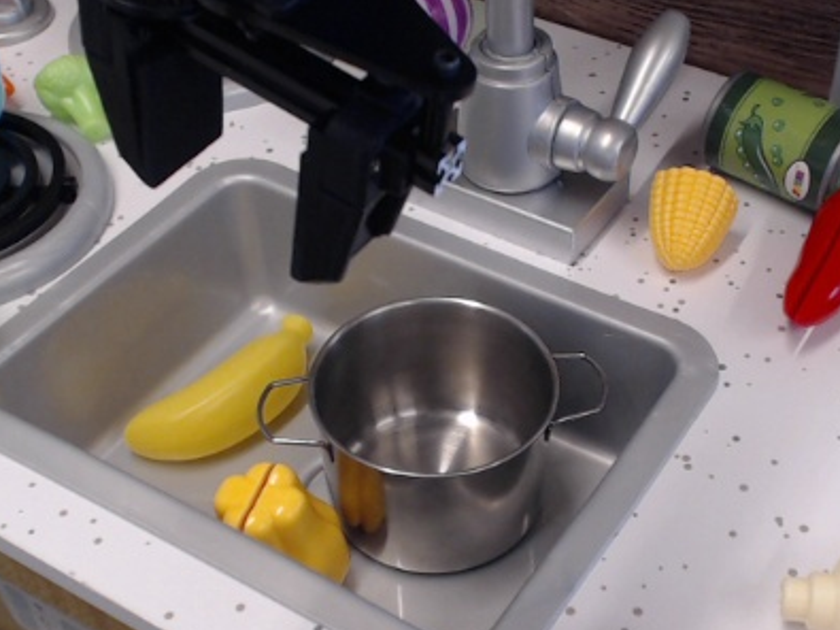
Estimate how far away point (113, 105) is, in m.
0.292
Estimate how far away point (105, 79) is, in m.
0.287
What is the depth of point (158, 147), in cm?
30.6
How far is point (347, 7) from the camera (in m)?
0.258
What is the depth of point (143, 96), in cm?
29.1
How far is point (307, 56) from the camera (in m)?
0.274
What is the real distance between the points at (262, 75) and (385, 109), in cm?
3.3
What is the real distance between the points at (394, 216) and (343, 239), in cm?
2.4
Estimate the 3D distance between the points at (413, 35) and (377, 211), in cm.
5.6
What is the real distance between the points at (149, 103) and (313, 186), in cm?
5.2
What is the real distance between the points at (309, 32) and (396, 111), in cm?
2.3
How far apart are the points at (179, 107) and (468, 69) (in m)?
0.089
